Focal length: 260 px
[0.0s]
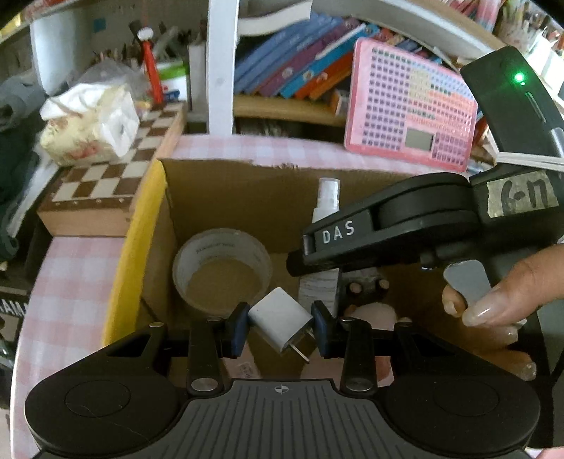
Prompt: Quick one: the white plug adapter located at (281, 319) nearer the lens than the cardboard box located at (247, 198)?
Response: yes

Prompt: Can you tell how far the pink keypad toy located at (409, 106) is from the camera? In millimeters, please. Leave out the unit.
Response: 400

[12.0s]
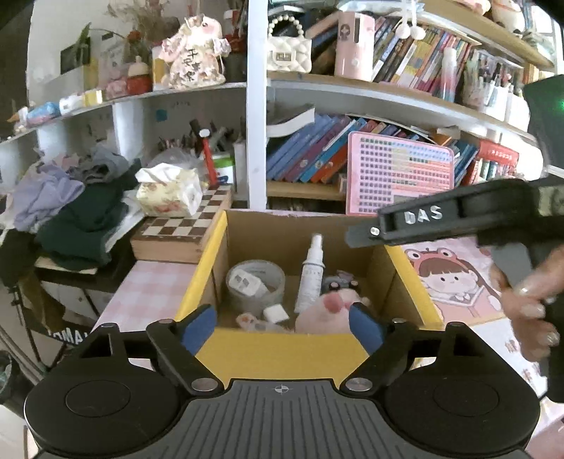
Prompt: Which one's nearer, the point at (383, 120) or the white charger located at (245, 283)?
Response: white charger located at (245, 283)

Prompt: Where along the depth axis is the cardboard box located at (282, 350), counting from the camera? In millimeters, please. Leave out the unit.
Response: 204

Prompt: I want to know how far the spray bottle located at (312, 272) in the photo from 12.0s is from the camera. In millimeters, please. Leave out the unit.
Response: 353

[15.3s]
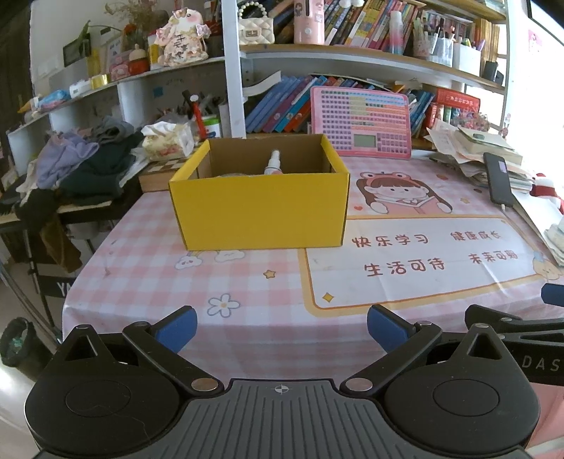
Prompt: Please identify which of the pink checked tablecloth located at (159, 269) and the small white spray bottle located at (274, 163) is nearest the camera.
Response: pink checked tablecloth

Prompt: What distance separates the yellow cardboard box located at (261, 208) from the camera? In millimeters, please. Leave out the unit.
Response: 348

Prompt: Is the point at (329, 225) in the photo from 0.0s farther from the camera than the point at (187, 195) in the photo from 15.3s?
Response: no

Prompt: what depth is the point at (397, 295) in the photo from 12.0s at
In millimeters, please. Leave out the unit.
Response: 297

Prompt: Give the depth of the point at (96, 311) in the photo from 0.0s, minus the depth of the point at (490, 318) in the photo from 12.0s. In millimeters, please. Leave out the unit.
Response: -136

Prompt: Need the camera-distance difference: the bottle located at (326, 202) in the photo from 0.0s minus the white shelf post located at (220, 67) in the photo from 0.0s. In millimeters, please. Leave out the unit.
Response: -131

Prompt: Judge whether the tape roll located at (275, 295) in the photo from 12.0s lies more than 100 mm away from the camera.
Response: yes

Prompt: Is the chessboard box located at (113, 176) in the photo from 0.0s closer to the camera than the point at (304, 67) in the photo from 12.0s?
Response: yes

